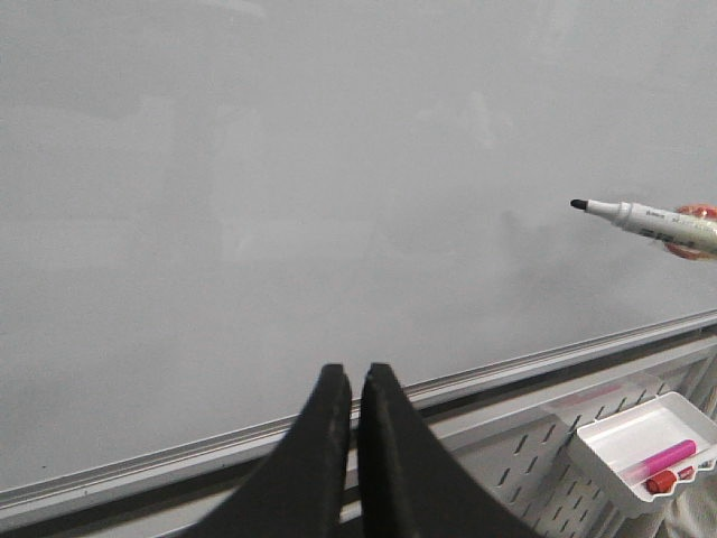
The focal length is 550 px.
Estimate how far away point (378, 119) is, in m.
0.227
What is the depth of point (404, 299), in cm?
29.1
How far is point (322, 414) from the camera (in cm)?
9.0
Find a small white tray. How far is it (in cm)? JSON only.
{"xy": [608, 445], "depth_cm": 54.2}
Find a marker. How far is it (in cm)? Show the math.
Pixel: (676, 229)
Edge pixels: (641, 234), (649, 206)
Apparent span = √((649 - 641)² + (234 - 206)²) = 29 px
Real span ≈ 1.4 cm
Distance from the camera = focal length × real span / apparent span = 550 × 1.4 / 29 = 26.6 cm
